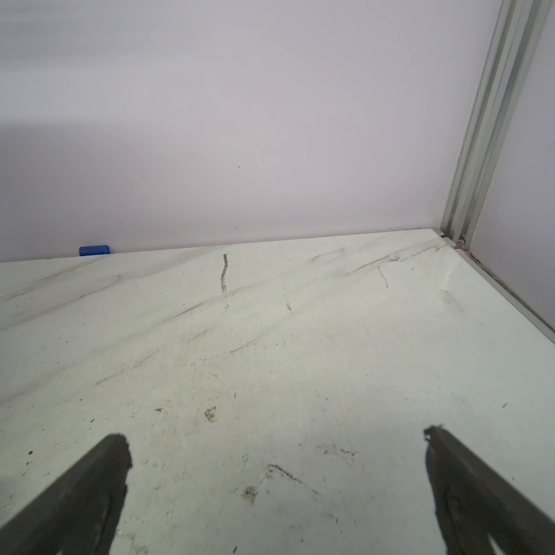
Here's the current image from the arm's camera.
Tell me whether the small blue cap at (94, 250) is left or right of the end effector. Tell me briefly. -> The answer is left.
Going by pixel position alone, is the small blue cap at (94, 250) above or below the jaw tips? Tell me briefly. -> The small blue cap at (94, 250) appears above the jaw tips in the picture.
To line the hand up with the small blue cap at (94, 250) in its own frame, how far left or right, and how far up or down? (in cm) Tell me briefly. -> Shift 23.5 cm left and 8.1 cm down.
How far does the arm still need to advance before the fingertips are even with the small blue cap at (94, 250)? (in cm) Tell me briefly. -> 32.5 cm forward.
